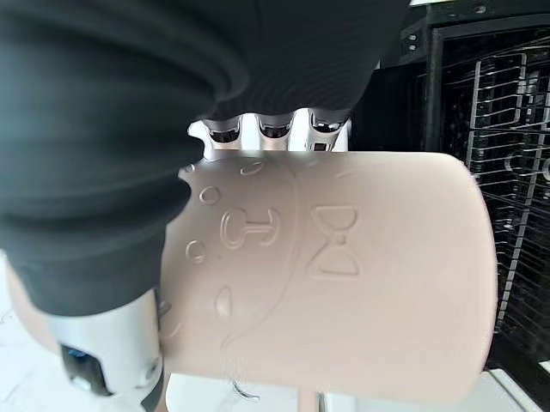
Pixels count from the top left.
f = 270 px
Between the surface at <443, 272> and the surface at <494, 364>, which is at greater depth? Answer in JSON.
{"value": "surface at <494, 364>"}
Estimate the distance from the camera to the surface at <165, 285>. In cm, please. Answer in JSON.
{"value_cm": 8.9}
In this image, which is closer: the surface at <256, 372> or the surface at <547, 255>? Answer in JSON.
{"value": "surface at <256, 372>"}
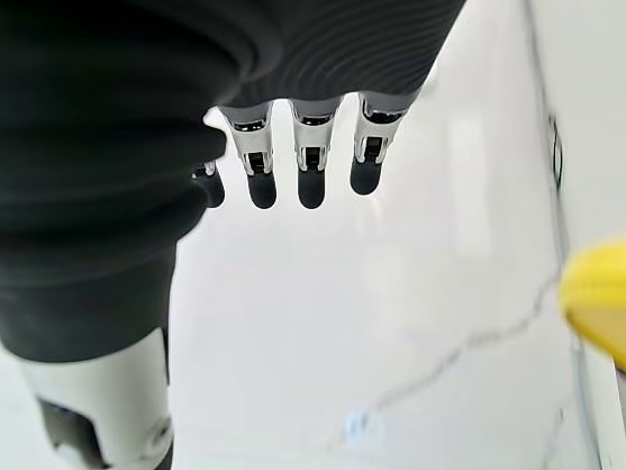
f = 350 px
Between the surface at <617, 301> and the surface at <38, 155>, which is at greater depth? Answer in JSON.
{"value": "surface at <617, 301>"}
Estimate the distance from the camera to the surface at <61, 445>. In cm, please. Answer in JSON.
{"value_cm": 6.4}
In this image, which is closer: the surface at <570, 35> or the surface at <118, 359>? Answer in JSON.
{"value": "surface at <118, 359>"}
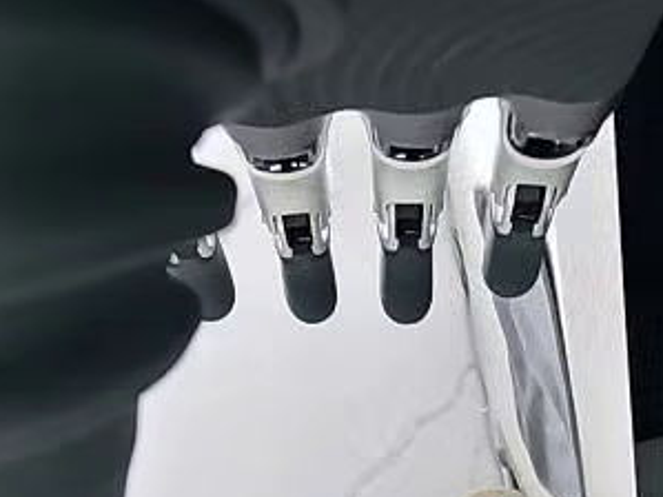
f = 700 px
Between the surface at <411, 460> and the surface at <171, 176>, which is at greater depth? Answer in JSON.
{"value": "surface at <411, 460>"}
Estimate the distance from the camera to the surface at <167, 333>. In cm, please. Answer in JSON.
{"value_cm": 6.9}
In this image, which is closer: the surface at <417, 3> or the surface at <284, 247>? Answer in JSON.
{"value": "surface at <417, 3>"}
